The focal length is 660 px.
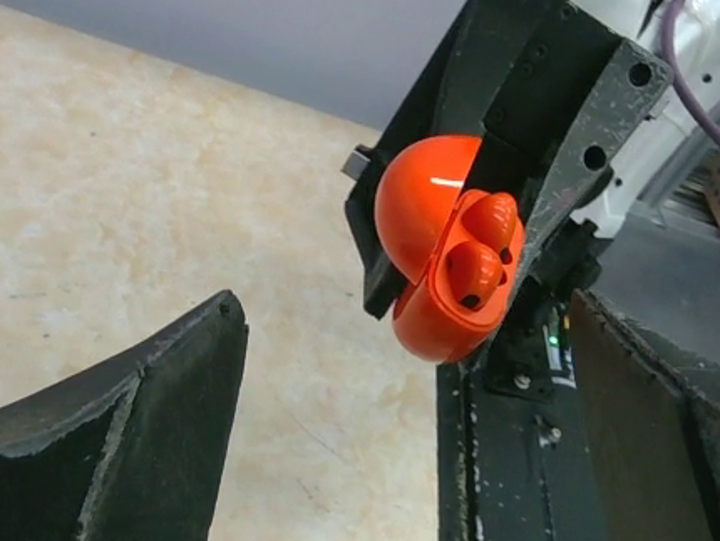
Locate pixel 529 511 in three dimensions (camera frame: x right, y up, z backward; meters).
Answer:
(0.133, -0.187, -0.514)

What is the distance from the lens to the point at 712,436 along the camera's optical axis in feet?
0.247

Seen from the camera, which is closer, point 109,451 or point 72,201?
point 109,451

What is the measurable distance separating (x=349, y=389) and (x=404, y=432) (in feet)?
0.184

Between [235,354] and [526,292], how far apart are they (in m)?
0.487

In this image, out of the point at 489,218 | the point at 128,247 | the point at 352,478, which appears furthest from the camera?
the point at 128,247

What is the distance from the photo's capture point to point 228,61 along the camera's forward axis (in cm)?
81.5

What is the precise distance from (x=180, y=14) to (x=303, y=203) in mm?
305

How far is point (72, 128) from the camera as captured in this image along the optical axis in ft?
2.097

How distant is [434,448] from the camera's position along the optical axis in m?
0.529

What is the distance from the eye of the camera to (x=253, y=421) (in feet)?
1.627

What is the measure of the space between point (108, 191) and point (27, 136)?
9.6 centimetres

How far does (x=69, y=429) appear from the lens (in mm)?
78

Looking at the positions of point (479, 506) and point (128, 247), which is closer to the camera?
point (479, 506)

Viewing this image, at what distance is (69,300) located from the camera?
513 mm

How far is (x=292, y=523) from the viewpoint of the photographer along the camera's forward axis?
0.454 meters

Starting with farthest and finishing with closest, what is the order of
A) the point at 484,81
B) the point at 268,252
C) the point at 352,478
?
the point at 268,252 > the point at 352,478 > the point at 484,81

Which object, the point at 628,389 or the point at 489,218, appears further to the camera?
the point at 489,218

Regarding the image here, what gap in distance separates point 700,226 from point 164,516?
3.149 feet

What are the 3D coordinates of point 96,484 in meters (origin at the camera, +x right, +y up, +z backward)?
(-0.032, -0.026, -0.083)

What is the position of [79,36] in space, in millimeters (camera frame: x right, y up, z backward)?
(-317, 266, -741)

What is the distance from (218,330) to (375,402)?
42.4cm

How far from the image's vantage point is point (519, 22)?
0.199 m
